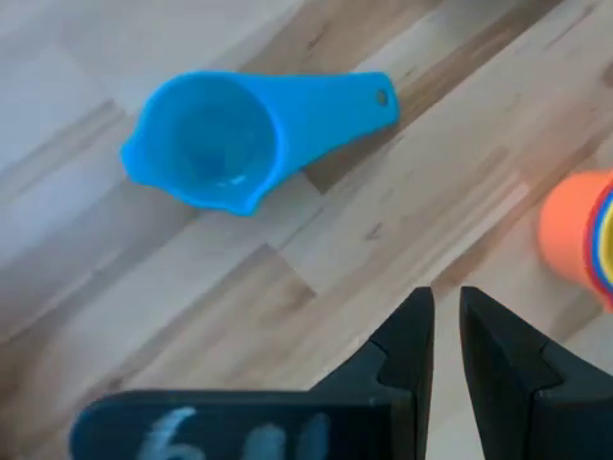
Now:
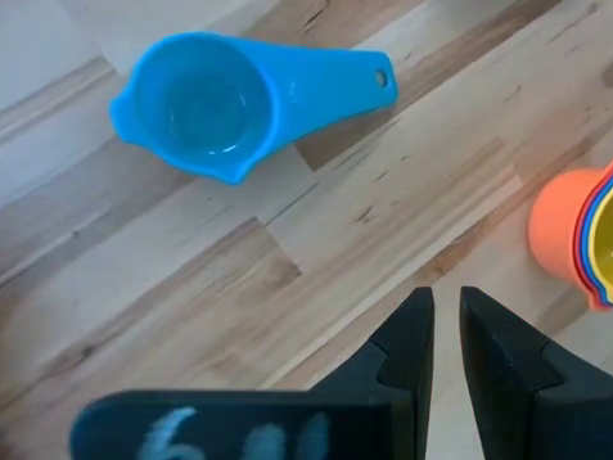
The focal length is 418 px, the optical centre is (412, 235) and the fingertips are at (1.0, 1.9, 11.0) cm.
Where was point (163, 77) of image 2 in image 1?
[170, 118]
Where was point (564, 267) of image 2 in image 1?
[576, 272]
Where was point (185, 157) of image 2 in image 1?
[196, 193]
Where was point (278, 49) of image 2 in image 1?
[279, 80]
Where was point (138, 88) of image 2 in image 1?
[147, 131]
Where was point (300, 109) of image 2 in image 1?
[304, 137]
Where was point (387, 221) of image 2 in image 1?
[397, 237]
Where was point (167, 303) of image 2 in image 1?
[188, 333]
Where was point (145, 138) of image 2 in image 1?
[157, 178]
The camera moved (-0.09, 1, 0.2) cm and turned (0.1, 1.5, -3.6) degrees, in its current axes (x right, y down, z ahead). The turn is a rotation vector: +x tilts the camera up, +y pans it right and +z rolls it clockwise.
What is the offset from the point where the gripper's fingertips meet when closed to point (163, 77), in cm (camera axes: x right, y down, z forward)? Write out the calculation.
In image 1: (170, 118)
Lens distortion: small
Without the rotation = (170, 118) rotated by (-0.1, -1.5, 3.6) degrees = (163, 101)
Parallax in y = 101 − 77 = 24 px
Pixels from centre = 101 − 235 = -134 px
Depth = (focal length × move down − pixels from centre × move ahead) ÷ parallax = (418 × 1 − (-134) × 0.2) ÷ 24 = (418 − (-26.8)) ÷ 24 = 444.8 ÷ 24 = 18.5 cm
Right of the camera = (x − centre x) × depth ÷ focal length = (163 − 412) × 18.5 ÷ 418 = -11.0 cm
Down from the camera = (y − centre y) × depth ÷ focal length = (77 − 235) × 18.5 ÷ 418 = -7.0 cm
Offset = (right, down, depth) − fingertips = (-11.0, -7.0, 18.5) − (1.0, 1.9, 11.0) = (-12.0, -8.9, 7.5) cm
Between the fingers? no
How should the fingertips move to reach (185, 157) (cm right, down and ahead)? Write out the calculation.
In image 1: (196, 193)
Lens distortion: small
Without the rotation = (196, 193) rotated by (-0.1, -1.5, 3.6) degrees = (185, 179)
Parallax in y = 179 − 157 = 22 px
Pixels from centre = 179 − 235 = -56 px
Depth = (focal length × move down − pixels from centre × move ahead) ÷ parallax = (418 × 1 − (-56) × 0.2) ÷ 22 = (418 − (-11.2)) ÷ 22 = 429.2 ÷ 22 = 19.5 cm
Right of the camera = (x − centre x) × depth ÷ focal length = (185 − 412) × 19.5 ÷ 418 = -10.6 cm
Down from the camera = (y − centre y) × depth ÷ focal length = (157 − 235) × 19.5 ÷ 418 = -3.6 cm
Offset = (right, down, depth) − fingertips = (-10.6, -3.6, 19.5) − (1.0, 1.9, 11.0) = (-11.6, -5.5, 8.5) cm
Between the fingers? no
